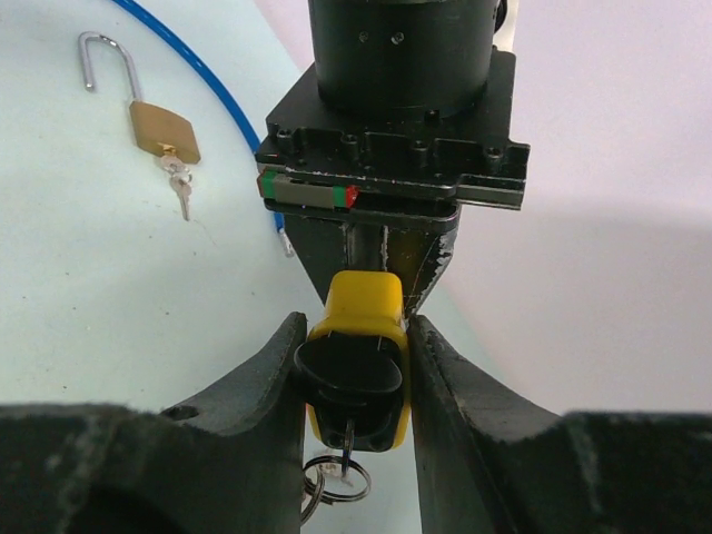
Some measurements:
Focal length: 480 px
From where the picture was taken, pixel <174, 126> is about 16.9in away.
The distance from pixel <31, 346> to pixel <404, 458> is 12.8in.
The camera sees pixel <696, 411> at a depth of 25.5in.
